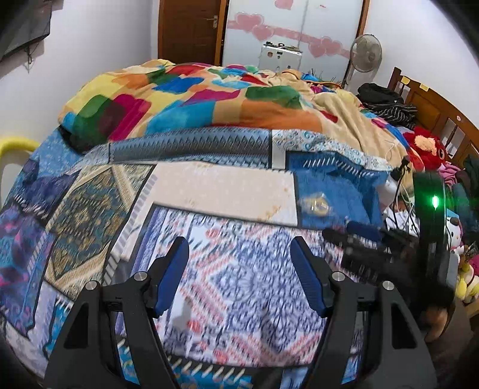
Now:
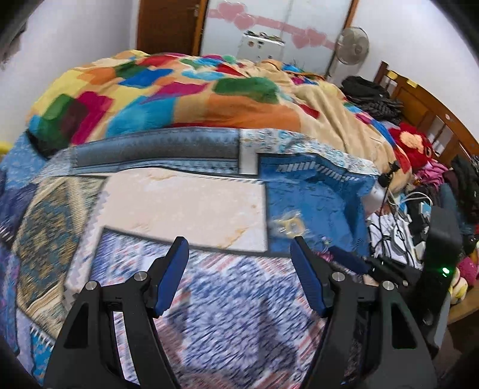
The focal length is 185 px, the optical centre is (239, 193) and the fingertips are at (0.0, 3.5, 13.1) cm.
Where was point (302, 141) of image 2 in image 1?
[323, 140]
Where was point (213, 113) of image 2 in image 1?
[246, 116]
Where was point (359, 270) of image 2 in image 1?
[374, 237]
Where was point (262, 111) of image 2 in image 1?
[287, 115]
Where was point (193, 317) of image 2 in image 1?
[237, 278]
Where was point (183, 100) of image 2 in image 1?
[220, 104]
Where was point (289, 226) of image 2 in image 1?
[316, 205]
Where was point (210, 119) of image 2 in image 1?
[244, 121]
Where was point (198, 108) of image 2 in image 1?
[233, 111]
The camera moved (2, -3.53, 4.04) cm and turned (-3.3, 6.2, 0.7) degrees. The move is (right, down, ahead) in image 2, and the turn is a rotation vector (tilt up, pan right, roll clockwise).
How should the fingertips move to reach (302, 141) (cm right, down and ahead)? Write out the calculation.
Same point in image 1: (323, 140)
Lens distortion: too large to triangulate
Estimated depth ≈ 29.8 cm
Right of the camera ≈ 10.8 cm
Down from the camera ≈ -9.0 cm
Offset = (right, down, depth) - fingertips = (10.8, -9.0, 29.8) - (0.0, 3.5, 13.1) = (10.8, -12.5, 16.7) cm
Between the fingers? no
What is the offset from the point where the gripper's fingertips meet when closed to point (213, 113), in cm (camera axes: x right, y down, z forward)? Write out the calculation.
Same point in image 1: (246, 116)
Lens distortion: too large to triangulate
Estimated depth ≈ 28.2 cm
Right of the camera ≈ -4.3 cm
Down from the camera ≈ -13.1 cm
Offset = (right, down, depth) - fingertips = (-4.3, -13.1, 28.2) - (0.0, 3.5, 13.1) = (-4.3, -16.6, 15.1) cm
Between the fingers? no
